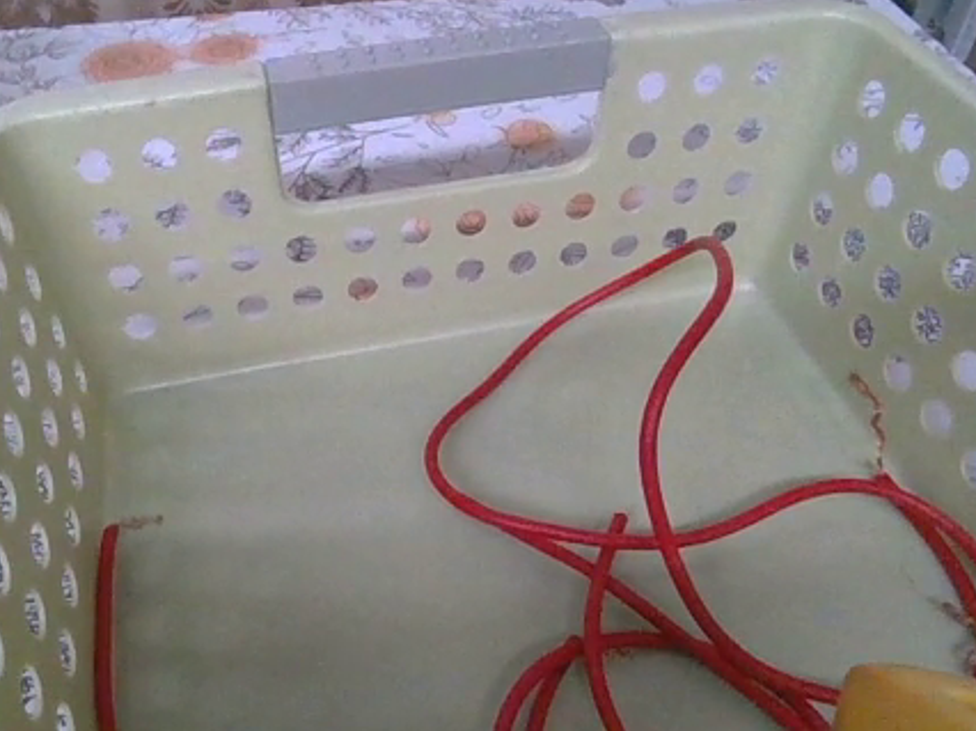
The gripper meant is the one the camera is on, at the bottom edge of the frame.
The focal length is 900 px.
Q: Please estimate how far the pale yellow perforated basket at pixel x=193, y=356 lies ahead of the gripper tips along its pointing axis. In centimeters, please. Reply in plain English.
A: Counting only the direction the gripper points, the pale yellow perforated basket at pixel x=193, y=356 is ahead of the jaw tips by 15.1 centimetres.
Q: Looking at the image, is the pale yellow perforated basket at pixel x=193, y=356 situated on the gripper's left or right? Reply in plain English.
A: To center on the pale yellow perforated basket at pixel x=193, y=356, the arm must translate left.
